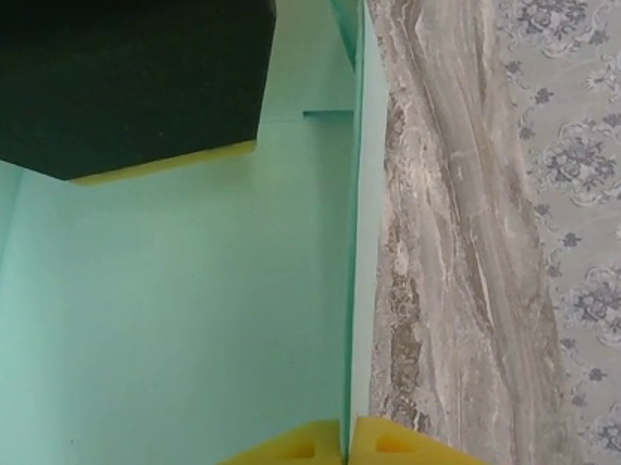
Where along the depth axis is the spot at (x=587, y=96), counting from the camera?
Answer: 16.5 inches
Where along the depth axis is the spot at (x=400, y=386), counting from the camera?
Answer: 11.3 inches
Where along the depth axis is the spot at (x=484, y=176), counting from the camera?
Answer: 15.0 inches
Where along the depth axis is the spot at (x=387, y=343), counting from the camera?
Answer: 11.1 inches
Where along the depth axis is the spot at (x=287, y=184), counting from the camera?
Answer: 5.6 inches
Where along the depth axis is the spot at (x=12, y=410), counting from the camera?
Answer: 5.5 inches
